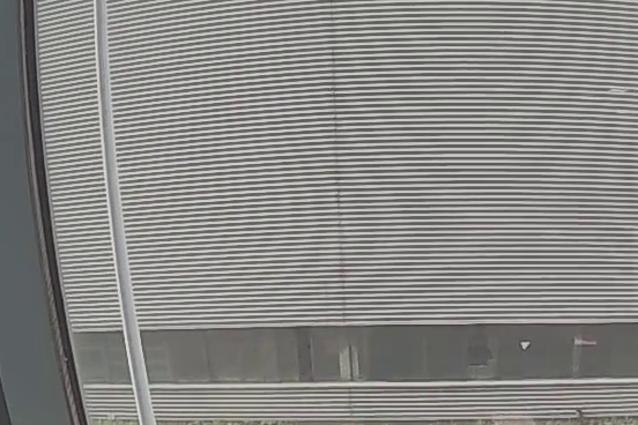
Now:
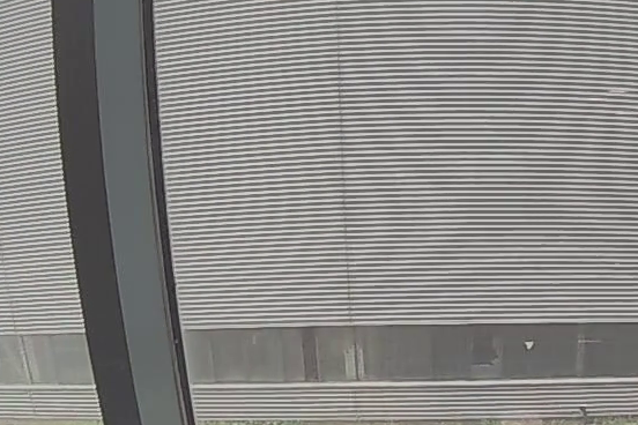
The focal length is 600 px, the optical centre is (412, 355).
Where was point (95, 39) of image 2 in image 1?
out of view
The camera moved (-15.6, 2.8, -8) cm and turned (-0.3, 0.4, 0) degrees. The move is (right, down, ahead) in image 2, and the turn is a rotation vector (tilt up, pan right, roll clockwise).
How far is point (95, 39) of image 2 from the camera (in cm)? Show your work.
Match in image 1: out of view, so can't triangulate
Depth: about 64.5 cm
